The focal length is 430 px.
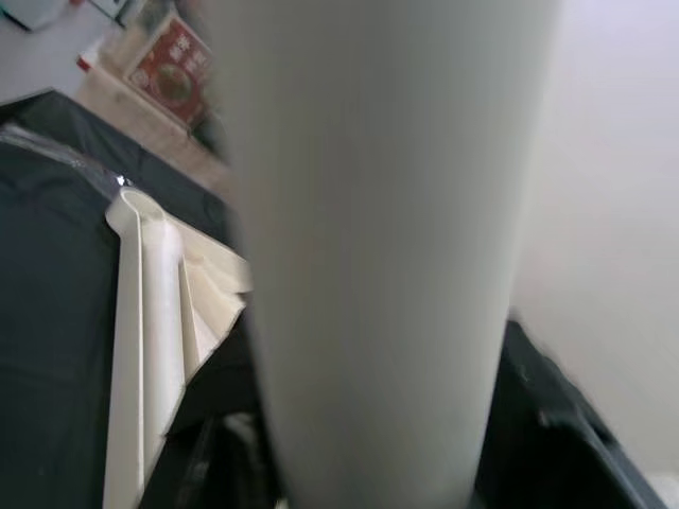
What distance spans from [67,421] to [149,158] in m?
0.569

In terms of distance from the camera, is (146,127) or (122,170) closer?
(122,170)

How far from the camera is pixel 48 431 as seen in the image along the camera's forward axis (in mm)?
244

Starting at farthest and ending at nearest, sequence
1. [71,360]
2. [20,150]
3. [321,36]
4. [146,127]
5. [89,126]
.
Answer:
[146,127] → [89,126] → [20,150] → [71,360] → [321,36]

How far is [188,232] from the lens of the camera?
0.511 metres

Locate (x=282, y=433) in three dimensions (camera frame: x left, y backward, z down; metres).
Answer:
(0.008, -0.061, 0.025)

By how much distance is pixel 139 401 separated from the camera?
0.288m

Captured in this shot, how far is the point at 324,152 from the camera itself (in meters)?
0.049

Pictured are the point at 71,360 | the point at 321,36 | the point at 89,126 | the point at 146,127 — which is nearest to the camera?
the point at 321,36

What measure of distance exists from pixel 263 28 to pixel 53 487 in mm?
268

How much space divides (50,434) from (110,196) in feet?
1.108

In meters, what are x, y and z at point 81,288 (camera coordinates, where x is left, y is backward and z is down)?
(0.217, -0.357, 0.027)

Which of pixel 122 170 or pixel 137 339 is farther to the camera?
pixel 122 170

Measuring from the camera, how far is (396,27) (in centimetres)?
4.4

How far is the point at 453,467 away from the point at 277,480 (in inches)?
1.02

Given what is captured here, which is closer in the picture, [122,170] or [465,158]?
[465,158]

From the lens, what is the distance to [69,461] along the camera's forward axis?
0.239 metres

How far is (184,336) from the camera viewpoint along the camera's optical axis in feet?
1.180

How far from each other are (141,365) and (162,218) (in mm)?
248

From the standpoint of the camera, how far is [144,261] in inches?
16.67

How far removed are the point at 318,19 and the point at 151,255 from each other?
1.409ft

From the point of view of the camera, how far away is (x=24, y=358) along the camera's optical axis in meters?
0.269

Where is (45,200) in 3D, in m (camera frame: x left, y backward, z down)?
(0.289, -0.417, -0.054)
